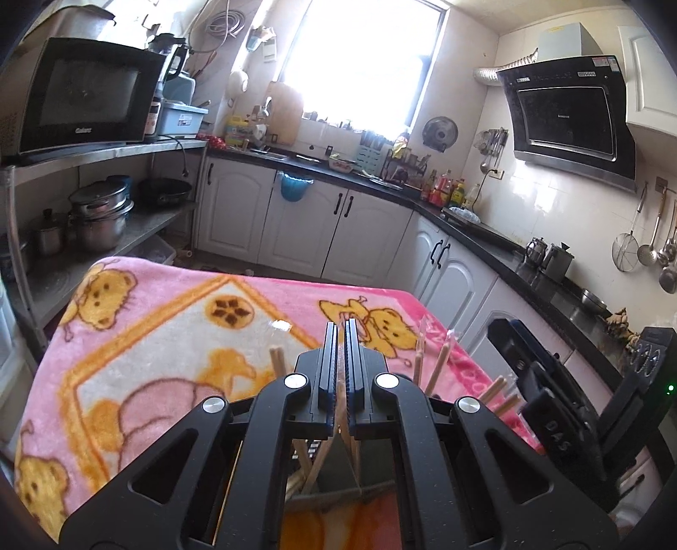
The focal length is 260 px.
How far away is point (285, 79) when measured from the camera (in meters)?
1.581

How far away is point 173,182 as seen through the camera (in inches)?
46.40

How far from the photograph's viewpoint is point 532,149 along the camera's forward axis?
42.34 inches

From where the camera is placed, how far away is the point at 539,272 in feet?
2.966

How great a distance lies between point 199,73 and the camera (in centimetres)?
111.8

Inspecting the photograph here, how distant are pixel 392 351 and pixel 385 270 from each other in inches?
47.61

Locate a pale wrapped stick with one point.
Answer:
(340, 406)

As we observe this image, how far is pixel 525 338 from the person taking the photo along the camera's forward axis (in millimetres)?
165

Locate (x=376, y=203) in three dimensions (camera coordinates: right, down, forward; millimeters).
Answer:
(219, -377, 1447)

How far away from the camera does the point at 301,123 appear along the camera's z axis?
1708 millimetres

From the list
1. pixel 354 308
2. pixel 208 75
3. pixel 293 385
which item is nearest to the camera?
pixel 293 385

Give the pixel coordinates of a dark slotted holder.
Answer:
(311, 450)

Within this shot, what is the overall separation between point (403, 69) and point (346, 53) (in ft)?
1.571

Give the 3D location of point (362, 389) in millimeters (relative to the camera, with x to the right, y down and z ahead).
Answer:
(8, 39, 79)

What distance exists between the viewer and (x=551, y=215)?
3.365ft

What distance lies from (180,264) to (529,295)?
1.398 metres

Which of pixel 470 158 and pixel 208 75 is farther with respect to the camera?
pixel 470 158

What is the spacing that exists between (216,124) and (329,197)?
934 millimetres

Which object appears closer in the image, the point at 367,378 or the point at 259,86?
the point at 367,378

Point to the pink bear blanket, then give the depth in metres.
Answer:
[169, 330], 0.335 metres
